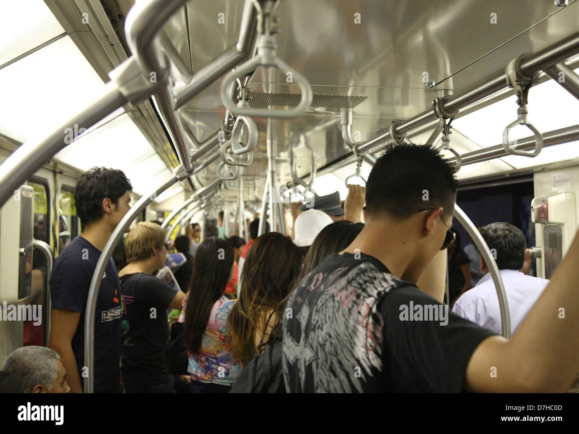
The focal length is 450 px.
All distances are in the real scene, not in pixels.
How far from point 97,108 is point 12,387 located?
1298 millimetres

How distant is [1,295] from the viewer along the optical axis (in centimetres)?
273

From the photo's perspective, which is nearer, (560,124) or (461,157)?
(461,157)

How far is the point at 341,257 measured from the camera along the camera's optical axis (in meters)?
1.29

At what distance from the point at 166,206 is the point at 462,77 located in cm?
1139

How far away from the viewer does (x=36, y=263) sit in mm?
3379

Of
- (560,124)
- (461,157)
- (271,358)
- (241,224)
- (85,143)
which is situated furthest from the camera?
(241,224)

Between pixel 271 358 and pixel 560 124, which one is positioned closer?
pixel 271 358

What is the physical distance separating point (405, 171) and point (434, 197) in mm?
106

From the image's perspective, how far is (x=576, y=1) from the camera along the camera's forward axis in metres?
1.55

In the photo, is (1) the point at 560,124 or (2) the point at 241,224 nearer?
(1) the point at 560,124

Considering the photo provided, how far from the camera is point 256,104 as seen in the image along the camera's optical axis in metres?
2.96

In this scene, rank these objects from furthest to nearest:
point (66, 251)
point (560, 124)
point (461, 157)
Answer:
point (560, 124) → point (66, 251) → point (461, 157)

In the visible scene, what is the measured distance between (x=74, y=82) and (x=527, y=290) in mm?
2974

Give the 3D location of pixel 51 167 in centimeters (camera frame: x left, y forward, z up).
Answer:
(206, 393, 43)

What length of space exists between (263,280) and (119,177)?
1.02 meters

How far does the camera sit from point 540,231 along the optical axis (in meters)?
3.51

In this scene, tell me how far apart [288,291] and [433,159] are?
3.98 ft

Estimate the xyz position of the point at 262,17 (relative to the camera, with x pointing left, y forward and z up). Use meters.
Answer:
(0.04, 0.74, 0.33)

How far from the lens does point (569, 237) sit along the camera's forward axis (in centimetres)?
326

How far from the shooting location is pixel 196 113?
11.2ft

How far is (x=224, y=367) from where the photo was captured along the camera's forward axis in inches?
102

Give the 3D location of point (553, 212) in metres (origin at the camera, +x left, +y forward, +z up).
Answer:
(-1.95, 3.34, 0.03)
